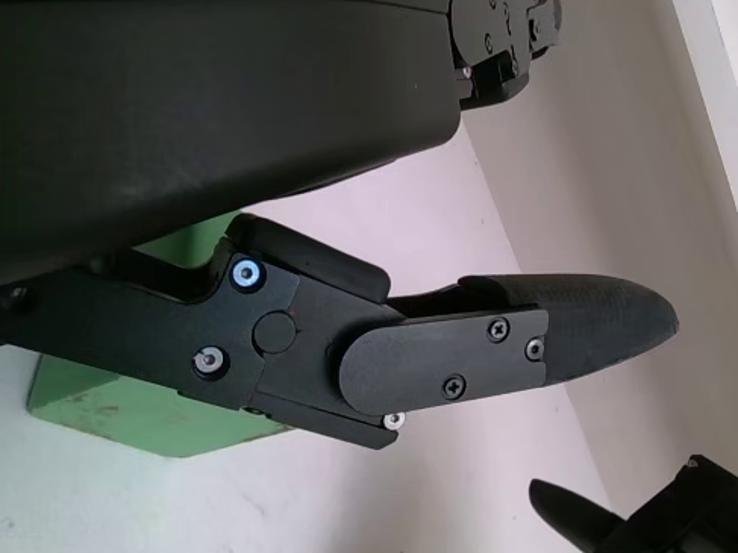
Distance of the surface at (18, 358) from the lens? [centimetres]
The camera is separated from the surface at (18, 358) by 13.1 cm.
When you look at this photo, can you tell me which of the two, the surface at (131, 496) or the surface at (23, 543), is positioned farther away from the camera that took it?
Seen from the camera, of the surface at (131, 496) and the surface at (23, 543) the further one is the surface at (131, 496).
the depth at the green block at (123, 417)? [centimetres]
The image puts the green block at (123, 417) at a depth of 13.1 cm.
